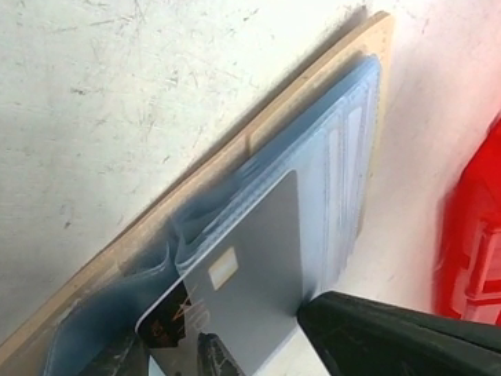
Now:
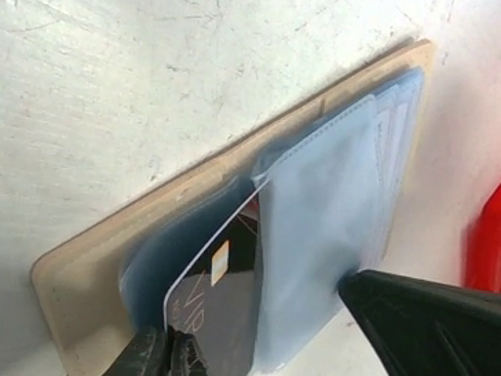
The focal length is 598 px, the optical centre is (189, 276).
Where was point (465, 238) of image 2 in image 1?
[442, 208]
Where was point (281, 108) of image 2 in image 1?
[230, 113]
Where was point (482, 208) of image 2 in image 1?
[459, 174]
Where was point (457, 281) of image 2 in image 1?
[432, 249]
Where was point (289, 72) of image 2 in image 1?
[238, 70]
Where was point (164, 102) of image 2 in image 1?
[72, 134]
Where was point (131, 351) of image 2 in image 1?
on the gripper
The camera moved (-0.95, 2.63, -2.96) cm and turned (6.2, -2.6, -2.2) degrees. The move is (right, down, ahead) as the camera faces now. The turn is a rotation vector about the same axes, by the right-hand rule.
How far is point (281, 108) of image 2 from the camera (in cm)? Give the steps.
Same point in image 1: (230, 113)
Lens distortion: small
Without the rotation = (230, 113) rotated by (-6.2, 2.6, 2.2) degrees = (261, 182)
Parallax in y = 182 - 108 = 74 px
Pixels from centre = 182 - 276 = -94 px
Depth = (focal length * move down - pixels from centre * move ahead) / parallax = (598 * 2.63 - (-94) * (-2.96)) / 74 = (1572.74 - 278.24) / 74 = 1294.5 / 74 = 17.5 cm
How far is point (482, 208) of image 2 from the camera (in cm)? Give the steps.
Same point in image 1: (459, 174)
Lens distortion: small
Without the rotation = (459, 174) rotated by (-6.2, 2.6, 2.2) degrees = (492, 249)
Parallax in y = 249 - 208 = 41 px
Pixels from centre = 249 - 276 = -27 px
Depth = (focal length * move down - pixels from centre * move ahead) / parallax = (598 * 2.63 - (-27) * (-2.96)) / 41 = (1572.74 - 79.92) / 41 = 1492.82 / 41 = 36.4 cm
